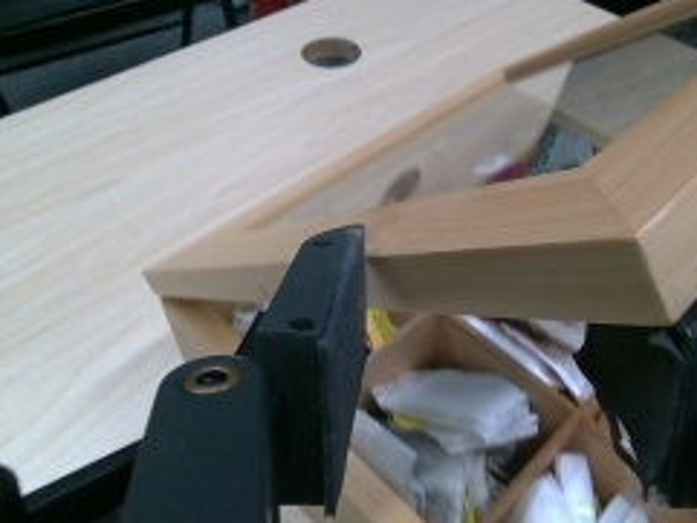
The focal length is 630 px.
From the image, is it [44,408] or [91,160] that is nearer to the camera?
[44,408]

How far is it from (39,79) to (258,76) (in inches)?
52.20

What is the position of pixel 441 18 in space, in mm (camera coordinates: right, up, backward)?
(85, 222, -562)

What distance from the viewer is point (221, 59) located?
1.715 feet

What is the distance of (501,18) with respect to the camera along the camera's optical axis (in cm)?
56.1

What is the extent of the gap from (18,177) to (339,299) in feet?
1.335

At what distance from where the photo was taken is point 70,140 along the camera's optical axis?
0.454 meters

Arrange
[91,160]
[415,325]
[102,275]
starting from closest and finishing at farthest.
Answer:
[415,325]
[102,275]
[91,160]

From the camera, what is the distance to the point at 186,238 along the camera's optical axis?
0.388 metres

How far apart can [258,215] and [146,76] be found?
0.272m

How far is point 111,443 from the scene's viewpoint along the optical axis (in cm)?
30.3

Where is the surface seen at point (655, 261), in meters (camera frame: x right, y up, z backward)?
(0.037, 0.000, -0.072)

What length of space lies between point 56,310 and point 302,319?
314 millimetres

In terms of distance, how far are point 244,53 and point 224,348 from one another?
356 millimetres

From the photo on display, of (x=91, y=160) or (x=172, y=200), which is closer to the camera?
(x=172, y=200)

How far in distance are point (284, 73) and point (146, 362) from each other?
10.64 inches

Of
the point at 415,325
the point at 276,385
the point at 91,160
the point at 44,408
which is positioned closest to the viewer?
the point at 276,385

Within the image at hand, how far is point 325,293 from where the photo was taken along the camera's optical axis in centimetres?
8.6

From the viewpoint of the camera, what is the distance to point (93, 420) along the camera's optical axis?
0.311 m

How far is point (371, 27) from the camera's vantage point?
55.3 cm

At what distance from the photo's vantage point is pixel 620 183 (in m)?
0.085

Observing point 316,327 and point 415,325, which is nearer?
point 316,327

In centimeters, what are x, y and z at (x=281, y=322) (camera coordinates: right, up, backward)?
(-0.8, -0.7, -7.9)
